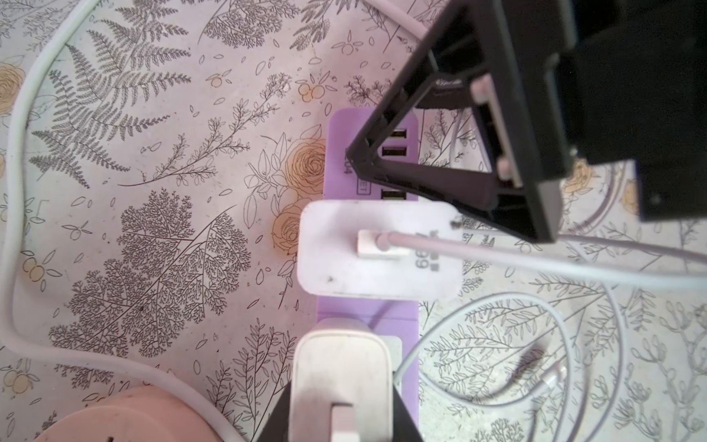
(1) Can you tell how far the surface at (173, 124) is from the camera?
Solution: around 186mm
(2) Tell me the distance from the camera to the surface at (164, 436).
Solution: around 116mm
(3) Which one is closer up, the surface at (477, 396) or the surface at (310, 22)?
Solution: the surface at (477, 396)
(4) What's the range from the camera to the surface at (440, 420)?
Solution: around 146mm
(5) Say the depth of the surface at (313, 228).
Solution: around 96mm
